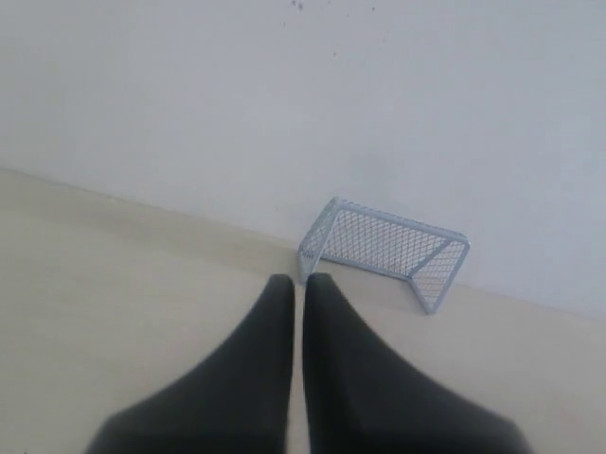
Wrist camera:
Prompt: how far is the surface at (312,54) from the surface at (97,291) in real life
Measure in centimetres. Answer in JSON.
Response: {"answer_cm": 38.5}

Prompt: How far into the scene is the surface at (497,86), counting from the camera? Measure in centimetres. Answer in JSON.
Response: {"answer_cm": 65.6}

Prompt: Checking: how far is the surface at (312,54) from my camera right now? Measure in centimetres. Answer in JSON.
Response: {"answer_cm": 60.9}

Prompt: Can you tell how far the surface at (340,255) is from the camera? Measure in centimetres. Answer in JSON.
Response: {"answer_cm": 72.8}

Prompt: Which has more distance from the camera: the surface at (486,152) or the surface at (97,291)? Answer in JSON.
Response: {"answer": "surface at (486,152)"}

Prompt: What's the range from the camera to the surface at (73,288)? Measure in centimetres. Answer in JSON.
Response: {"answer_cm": 46.5}

